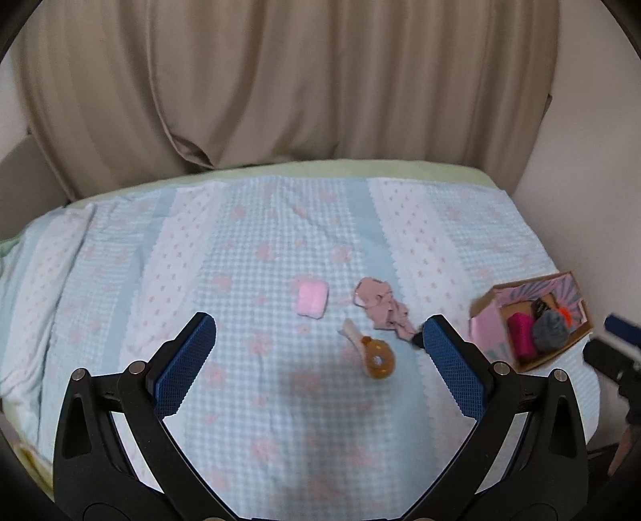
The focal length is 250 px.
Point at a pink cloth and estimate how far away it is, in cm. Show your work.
Location: (372, 293)
Endpoints: (372, 320), (397, 300)
Size in pixels = sqrt((397 - 372)**2 + (320 - 300)**2) = 32 px
True size ~ 5.7 cm
Distance from the camera = focal length * true size / size in pixels = 250 * 5.7 / 32 = 44.5 cm
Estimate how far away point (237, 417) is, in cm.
29.9
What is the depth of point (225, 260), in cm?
50.7
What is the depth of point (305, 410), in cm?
31.4
